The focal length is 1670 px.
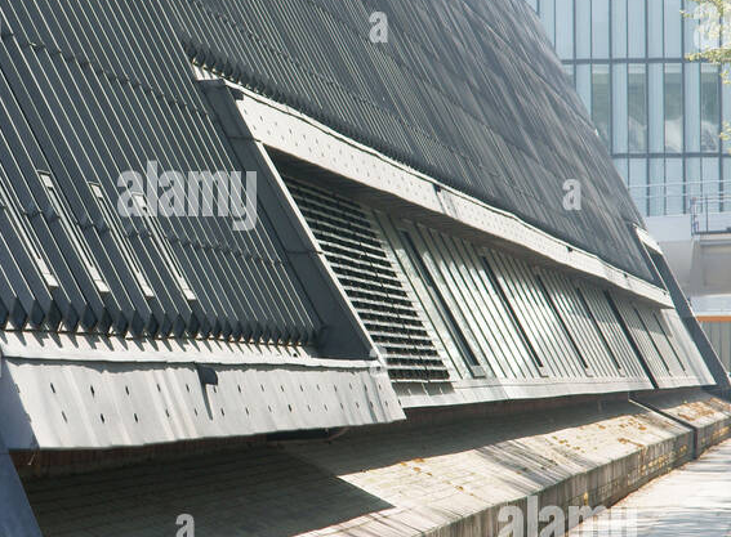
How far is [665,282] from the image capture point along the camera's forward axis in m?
50.1

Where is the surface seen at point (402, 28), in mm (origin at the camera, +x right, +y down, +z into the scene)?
(521, -3396, 23823)

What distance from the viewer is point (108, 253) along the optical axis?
986 cm

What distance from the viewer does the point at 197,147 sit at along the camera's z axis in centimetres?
1234

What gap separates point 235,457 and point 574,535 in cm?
879

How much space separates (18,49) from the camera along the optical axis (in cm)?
1002

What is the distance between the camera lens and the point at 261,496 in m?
12.0

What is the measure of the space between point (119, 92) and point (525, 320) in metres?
14.1

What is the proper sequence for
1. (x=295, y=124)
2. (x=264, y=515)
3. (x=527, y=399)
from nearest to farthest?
1. (x=264, y=515)
2. (x=295, y=124)
3. (x=527, y=399)

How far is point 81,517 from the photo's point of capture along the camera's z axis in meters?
9.26

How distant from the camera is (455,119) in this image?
25.0 meters

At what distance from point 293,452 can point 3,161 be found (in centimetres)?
541

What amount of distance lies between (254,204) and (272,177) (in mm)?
303

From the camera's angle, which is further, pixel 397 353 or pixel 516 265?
pixel 516 265

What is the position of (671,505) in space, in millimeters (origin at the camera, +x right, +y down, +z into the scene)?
(4444, 3474, 25127)

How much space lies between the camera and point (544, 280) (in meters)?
29.3

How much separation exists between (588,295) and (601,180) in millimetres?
10509

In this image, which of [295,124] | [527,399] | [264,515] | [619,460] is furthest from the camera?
[619,460]

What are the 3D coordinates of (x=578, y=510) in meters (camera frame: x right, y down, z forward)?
(2.68, 3.08, 21.68)

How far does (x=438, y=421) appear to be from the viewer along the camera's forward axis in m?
20.0

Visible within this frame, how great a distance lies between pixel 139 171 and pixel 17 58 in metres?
1.32

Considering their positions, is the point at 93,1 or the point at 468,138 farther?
the point at 468,138

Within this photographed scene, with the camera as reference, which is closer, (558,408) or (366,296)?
(366,296)
